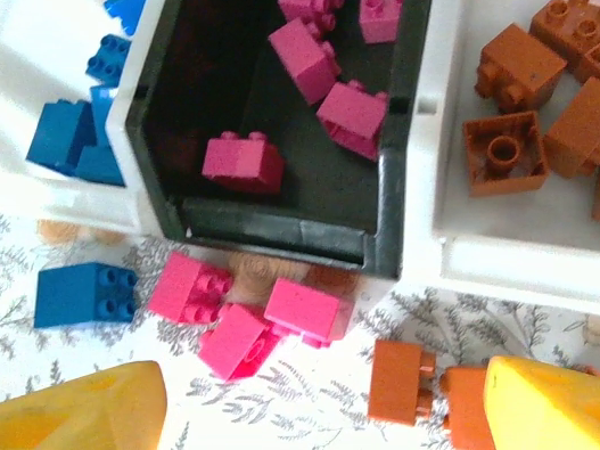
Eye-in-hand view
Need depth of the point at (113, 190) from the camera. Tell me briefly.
About 22.9 cm from the camera.
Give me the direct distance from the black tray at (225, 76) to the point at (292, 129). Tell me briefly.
Just about 4.6 cm.
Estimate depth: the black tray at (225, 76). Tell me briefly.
I'd estimate 24.3 cm.
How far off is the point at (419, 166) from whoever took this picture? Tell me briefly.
About 15.3 cm.
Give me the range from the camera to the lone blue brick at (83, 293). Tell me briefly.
I'd say 23.8 cm.
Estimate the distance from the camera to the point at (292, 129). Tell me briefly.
Around 25.3 cm.
